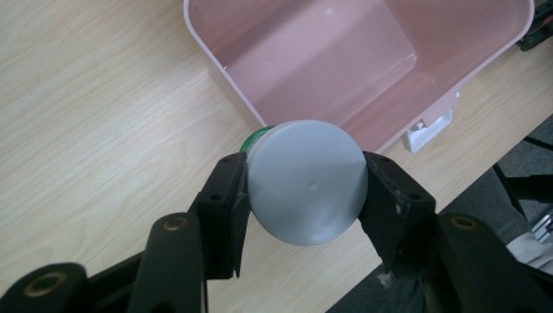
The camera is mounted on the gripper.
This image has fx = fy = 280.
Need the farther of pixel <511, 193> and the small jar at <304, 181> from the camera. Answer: pixel <511, 193>
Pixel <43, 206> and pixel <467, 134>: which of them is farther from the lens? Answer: pixel <467, 134>
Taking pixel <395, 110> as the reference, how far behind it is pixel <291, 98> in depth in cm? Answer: 5.3
